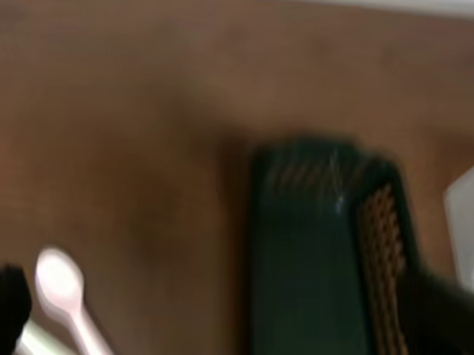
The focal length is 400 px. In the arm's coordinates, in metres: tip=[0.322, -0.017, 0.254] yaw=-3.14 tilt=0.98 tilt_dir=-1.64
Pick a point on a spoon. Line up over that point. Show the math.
Spoon: pixel (60, 275)
Going straight down, the gripper lands at: (169, 345)
Gap right in the image ≈ -0.097 m
Gap up in the image ≈ 0.051 m
Image right, in the arm's axes = (cos(yaw), sin(yaw)) = (cos(-3.14), sin(-3.14)) = (-1.000, -0.002)
Image up, in the arm's axes = (-sin(yaw), cos(yaw)) = (0.002, -1.000)
Move = gap right × image right + gap up × image up = -0.097 × (-1.000, -0.002) + 0.051 × (0.002, -1.000) = (0.097, -0.051) m
Target = tip + move = (0.322, -0.017) + (0.097, -0.051) = (0.419, -0.068) m
Length of the move = √(0.097² + (-0.051)²) = 0.110 m
Lined up already (within 0.02 m)? 0.110 ≥ 0.02, so no
